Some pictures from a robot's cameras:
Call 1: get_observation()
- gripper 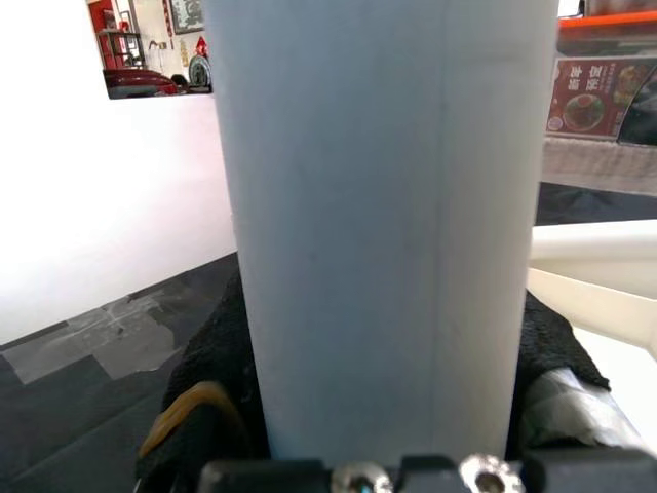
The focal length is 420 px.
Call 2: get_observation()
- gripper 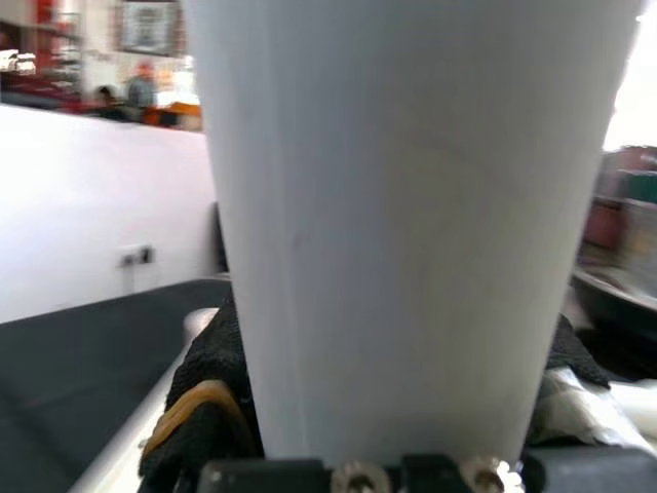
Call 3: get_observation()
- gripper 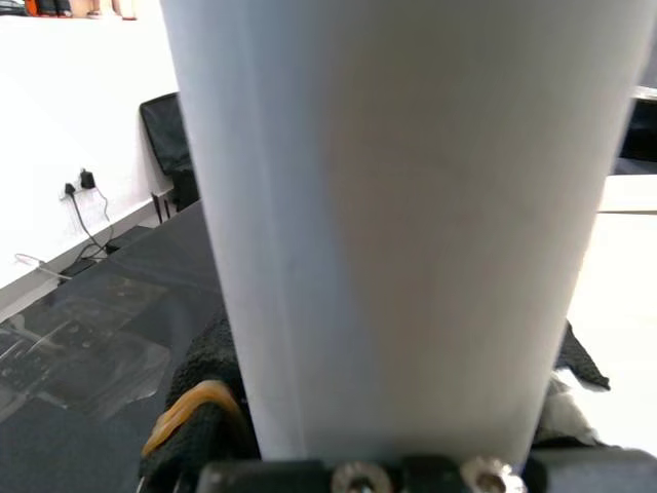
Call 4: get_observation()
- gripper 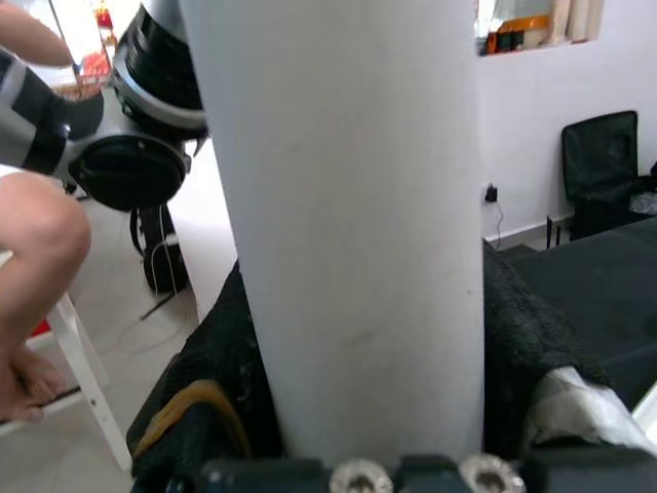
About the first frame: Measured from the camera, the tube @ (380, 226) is 5.6 cm away.
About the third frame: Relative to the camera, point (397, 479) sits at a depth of 6.6 cm.
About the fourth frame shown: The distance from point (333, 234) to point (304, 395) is 2.4 cm.
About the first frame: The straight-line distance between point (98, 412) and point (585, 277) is 31.8 cm.
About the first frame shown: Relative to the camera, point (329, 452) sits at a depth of 6.2 cm.
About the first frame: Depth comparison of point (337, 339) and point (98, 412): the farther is point (98, 412).
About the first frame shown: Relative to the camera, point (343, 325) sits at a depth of 6.0 cm.
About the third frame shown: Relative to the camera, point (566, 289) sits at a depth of 6.3 cm.
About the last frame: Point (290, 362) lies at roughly 6.1 cm from the camera.
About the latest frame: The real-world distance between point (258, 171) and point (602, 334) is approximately 33.6 cm.
